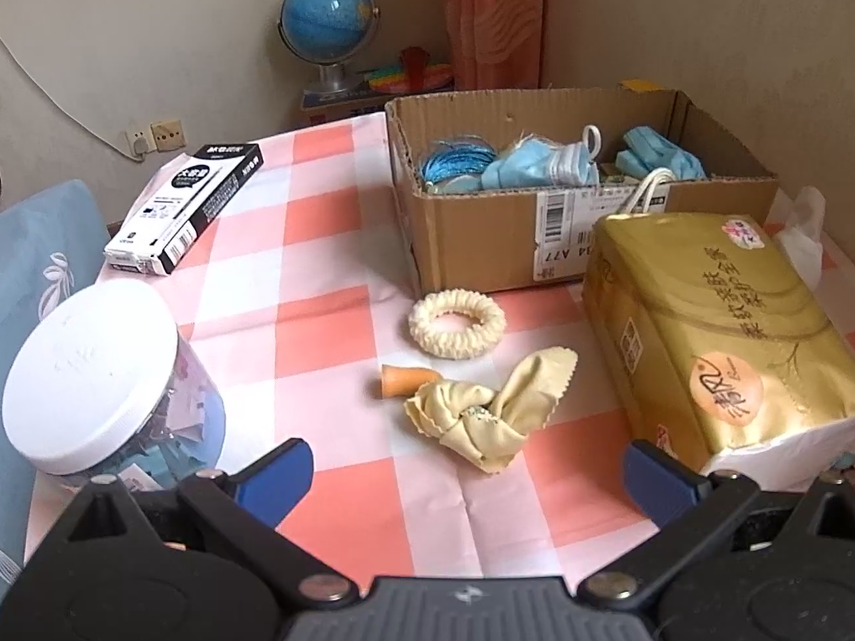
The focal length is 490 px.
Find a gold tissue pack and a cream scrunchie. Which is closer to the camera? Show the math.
Gold tissue pack: at (723, 334), depth ≈ 17.2 cm
Cream scrunchie: at (456, 324), depth ≈ 25.5 cm
Compare the depths: 17.2 < 25.5
Answer: gold tissue pack
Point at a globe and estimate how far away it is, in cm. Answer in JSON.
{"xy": [327, 20], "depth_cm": 82.5}
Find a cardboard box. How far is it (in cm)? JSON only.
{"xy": [474, 229], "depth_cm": 23.4}
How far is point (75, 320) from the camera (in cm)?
17.4
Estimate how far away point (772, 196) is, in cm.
25.8
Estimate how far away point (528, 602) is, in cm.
5.8
